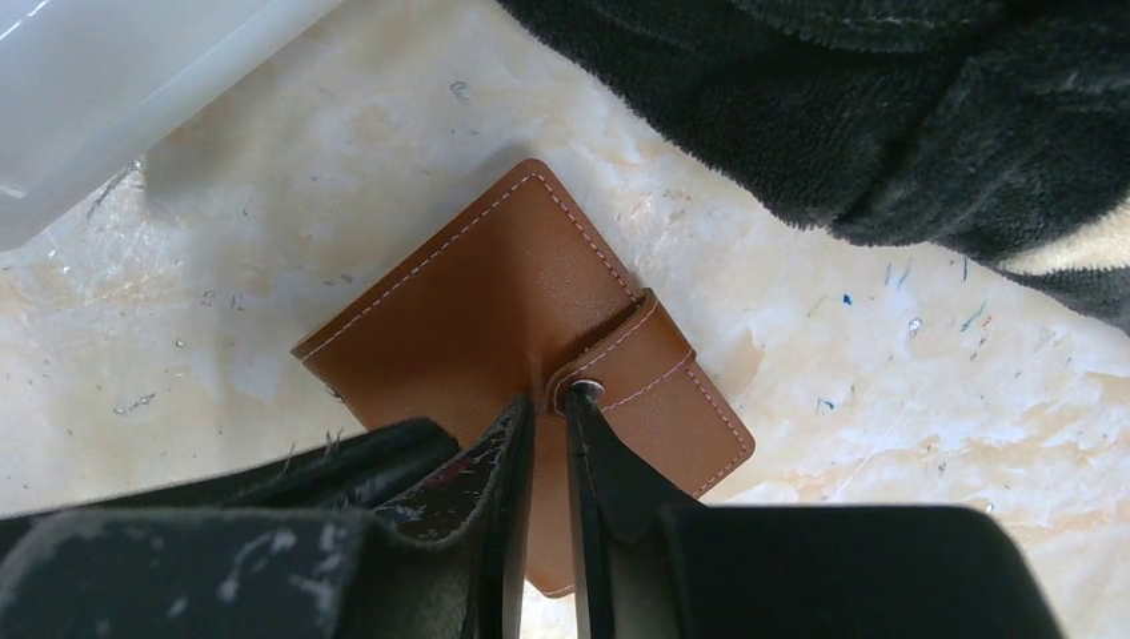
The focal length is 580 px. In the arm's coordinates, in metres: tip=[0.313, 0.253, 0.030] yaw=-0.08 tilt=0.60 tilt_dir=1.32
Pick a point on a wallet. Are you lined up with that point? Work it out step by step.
Wallet: at (512, 313)
Going straight down, the gripper lands at: (550, 402)
Gap right in the image ≈ -0.009 m
Gap up in the image ≈ 0.023 m
Image right, in the arm's axes = (cos(yaw), sin(yaw)) = (cos(-0.08), sin(-0.08)) = (0.997, -0.080)
Image up, in the arm's axes = (-sin(yaw), cos(yaw)) = (0.080, 0.997)
Move = gap right * image right + gap up * image up = -0.009 * (0.997, -0.080) + 0.023 * (0.080, 0.997) = (-0.007, 0.024) m
New position = tip + move = (0.313, 0.253) + (-0.007, 0.024) = (0.306, 0.277) m
Distance to move = sqrt((-0.007)^2 + 0.024^2) = 0.025 m
Lined up (within 0.02 m)? 0.025 >= 0.02, so no
